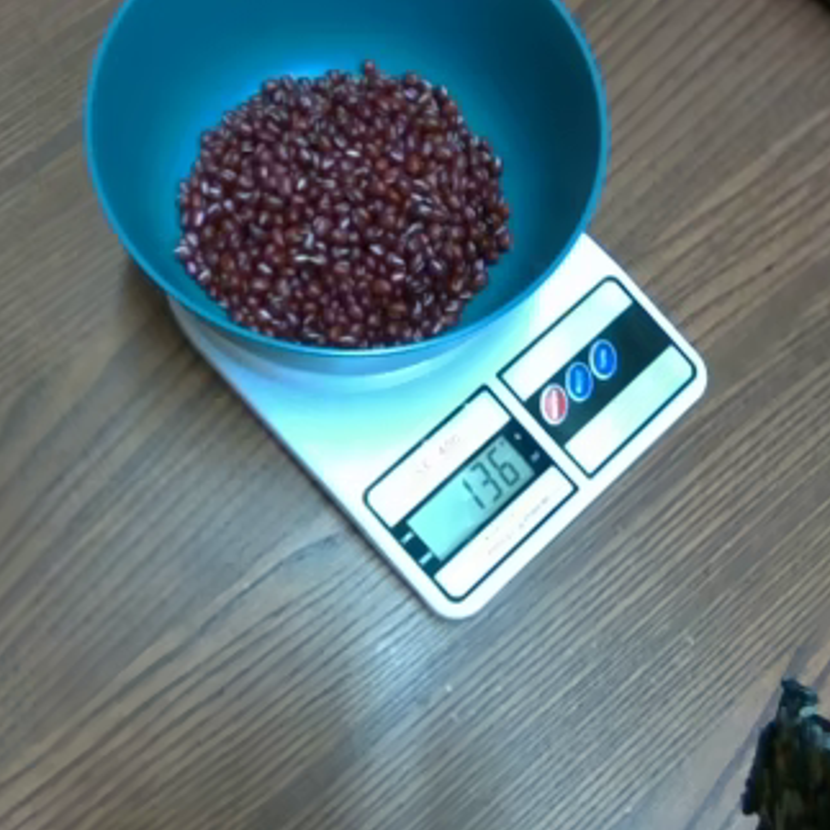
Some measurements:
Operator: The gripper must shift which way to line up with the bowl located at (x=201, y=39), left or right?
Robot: left
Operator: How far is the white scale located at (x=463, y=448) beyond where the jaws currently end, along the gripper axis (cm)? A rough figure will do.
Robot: around 22 centimetres
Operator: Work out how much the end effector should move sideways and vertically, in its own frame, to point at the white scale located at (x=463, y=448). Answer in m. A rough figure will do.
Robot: right by 0.04 metres, down by 0.07 metres
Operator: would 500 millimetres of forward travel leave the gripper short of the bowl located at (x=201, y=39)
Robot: no
